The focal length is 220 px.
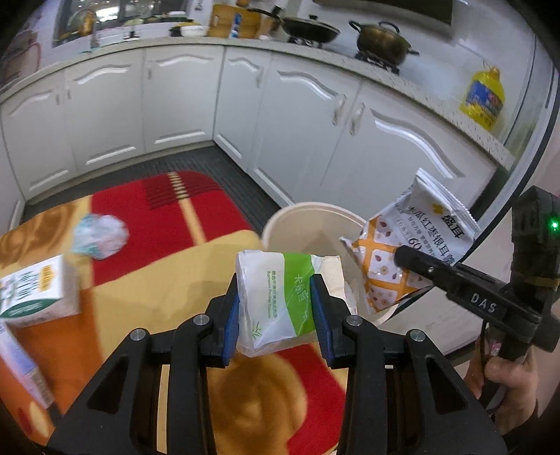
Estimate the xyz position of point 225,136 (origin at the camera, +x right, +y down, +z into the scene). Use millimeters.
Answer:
(-306, -554, 1185)

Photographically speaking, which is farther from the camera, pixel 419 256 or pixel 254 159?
pixel 254 159

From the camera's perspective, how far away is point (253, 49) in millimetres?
736

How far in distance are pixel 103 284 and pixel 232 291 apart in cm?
16.1

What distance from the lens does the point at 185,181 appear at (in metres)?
0.281

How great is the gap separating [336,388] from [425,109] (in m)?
0.588

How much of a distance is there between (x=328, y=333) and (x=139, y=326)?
0.159 m

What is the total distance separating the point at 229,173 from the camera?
46.08 inches

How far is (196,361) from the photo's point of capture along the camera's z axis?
2.16 inches

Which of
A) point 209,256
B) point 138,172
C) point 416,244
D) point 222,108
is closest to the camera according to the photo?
point 416,244

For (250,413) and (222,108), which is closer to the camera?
(250,413)

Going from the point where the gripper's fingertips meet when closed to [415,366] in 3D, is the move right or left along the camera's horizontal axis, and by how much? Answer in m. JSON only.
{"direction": "right", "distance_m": 0.045}

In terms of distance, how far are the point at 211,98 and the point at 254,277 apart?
52.33 inches

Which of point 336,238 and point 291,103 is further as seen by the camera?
point 291,103

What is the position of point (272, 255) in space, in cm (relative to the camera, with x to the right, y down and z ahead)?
(-0.2, 1.4, 11.6)

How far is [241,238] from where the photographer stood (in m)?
0.237

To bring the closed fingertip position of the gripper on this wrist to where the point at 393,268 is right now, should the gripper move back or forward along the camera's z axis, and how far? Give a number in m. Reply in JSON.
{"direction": "forward", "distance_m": 0.032}

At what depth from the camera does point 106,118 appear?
0.752m

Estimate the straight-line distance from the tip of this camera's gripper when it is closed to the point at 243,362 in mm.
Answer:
81

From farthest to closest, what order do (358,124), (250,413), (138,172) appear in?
(138,172), (358,124), (250,413)

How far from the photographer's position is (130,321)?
143 mm

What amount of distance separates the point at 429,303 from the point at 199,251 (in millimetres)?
626

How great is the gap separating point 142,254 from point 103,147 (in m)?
1.163

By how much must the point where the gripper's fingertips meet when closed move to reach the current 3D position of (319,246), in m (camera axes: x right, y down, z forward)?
(0.100, 0.006, 0.366)

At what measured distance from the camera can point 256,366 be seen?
150 mm

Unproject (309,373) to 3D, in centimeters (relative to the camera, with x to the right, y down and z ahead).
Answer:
(2.8, 12.3, 15.2)

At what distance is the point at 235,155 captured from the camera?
1157 millimetres
